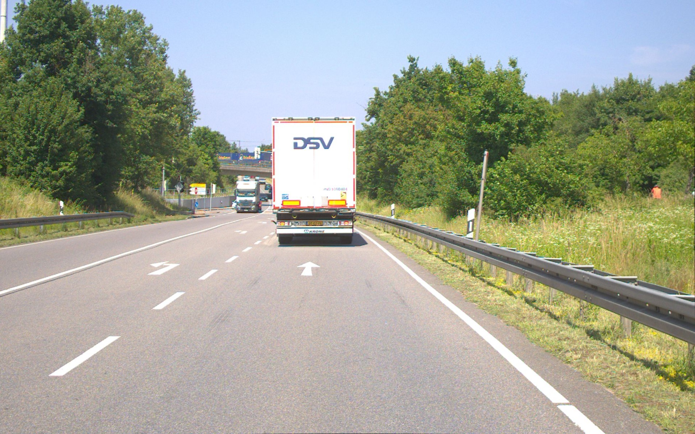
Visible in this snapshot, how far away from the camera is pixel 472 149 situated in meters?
55.9

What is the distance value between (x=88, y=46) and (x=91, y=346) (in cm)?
6243

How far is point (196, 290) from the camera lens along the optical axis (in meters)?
19.5

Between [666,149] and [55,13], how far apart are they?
3756cm

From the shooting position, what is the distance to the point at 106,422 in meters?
8.24

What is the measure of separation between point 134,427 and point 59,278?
47.5 feet

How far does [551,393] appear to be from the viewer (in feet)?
30.9

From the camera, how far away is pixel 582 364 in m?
10.9

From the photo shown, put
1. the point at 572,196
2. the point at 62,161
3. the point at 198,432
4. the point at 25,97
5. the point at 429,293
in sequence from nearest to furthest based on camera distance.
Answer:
the point at 198,432, the point at 429,293, the point at 572,196, the point at 62,161, the point at 25,97

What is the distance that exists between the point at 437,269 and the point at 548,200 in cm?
1484

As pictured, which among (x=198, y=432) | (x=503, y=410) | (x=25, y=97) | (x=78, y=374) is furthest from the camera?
(x=25, y=97)

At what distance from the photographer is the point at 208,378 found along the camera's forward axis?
10.3 meters

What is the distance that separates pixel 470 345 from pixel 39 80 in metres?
62.4

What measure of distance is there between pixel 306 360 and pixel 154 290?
8.42 meters

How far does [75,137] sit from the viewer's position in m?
67.8

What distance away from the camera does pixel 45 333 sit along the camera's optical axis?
1351cm

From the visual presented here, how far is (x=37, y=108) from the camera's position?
67110 mm

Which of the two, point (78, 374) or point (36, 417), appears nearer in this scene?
point (36, 417)

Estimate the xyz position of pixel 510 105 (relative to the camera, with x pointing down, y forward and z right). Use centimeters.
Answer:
(-456, 5331, 710)

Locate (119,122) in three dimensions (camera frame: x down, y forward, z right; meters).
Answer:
(-5.30, 73.74, -13.40)

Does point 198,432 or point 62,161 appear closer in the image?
point 198,432

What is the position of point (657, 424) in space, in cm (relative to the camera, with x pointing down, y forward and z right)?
(139, 816, 206)

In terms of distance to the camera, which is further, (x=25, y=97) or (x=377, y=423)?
(x=25, y=97)
